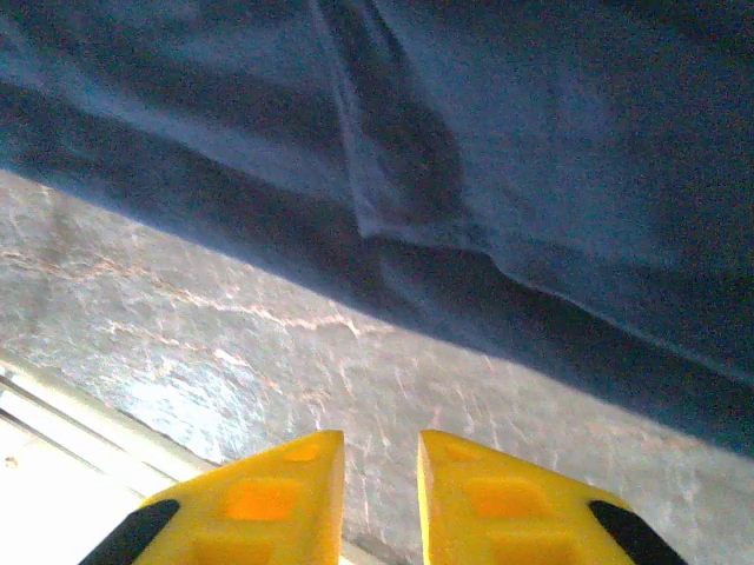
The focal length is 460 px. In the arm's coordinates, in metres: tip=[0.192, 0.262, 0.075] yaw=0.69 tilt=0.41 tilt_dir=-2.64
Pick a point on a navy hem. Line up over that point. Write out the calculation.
Navy hem: pixel (518, 314)
Where the gripper would land: (457, 326)
Offset right in the image ≈ 0.018 m
Offset up in the image ≈ 0.006 m
Image right, in the arm's axes = (cos(yaw), sin(yaw)) = (cos(0.69), sin(0.69)) = (0.771, 0.637)
Image up, in the arm's axes = (-sin(yaw), cos(yaw)) = (-0.637, 0.771)
Move = offset right × image right + offset up × image up = 0.018 × (0.771, 0.637) + 0.006 × (-0.637, 0.771) = (0.010, 0.016) m
New position = tip + move = (0.192, 0.262) + (0.010, 0.016) = (0.202, 0.278) m
Length of the move = √(0.010² + 0.016²) = 0.019 m
Lined up to begin with (within 0.02 m)? 0.019 < 0.02, so yes
